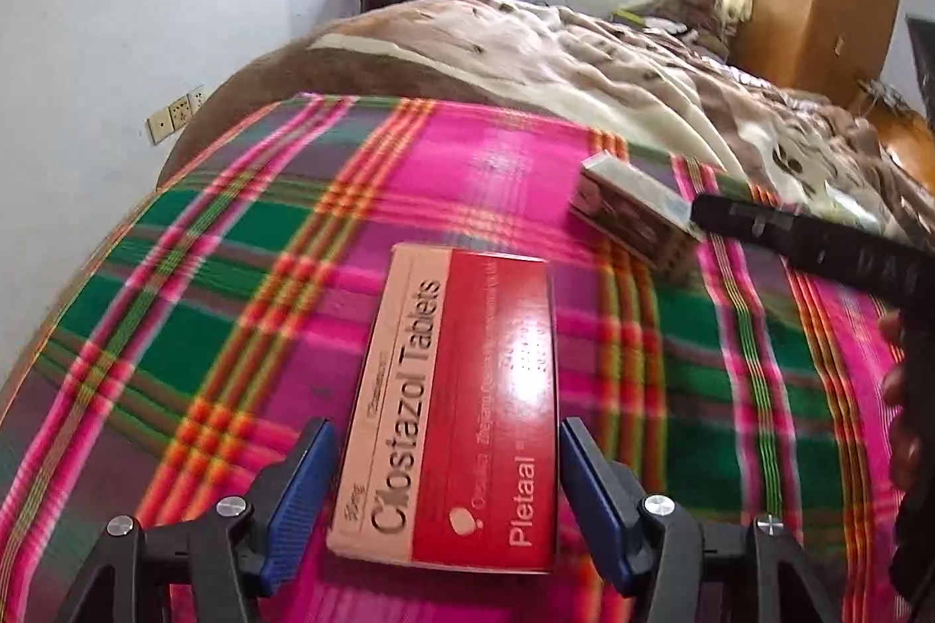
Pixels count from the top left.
Would the red-and-pink tablet carton go between two walls 0.04 m apart? Answer: No.
In this picture, how far from the camera is the plaid blanket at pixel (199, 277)? Answer: 0.160 m.
What depth does the camera see the smaller white box at? Answer: 0.175 m.
The red-and-pink tablet carton — depth? Answer: 0.110 m.
How far would I have to move to get from the smaller white box at pixel (635, 214) to the plaid blanket in a straight line? Answer: 0.204 m.
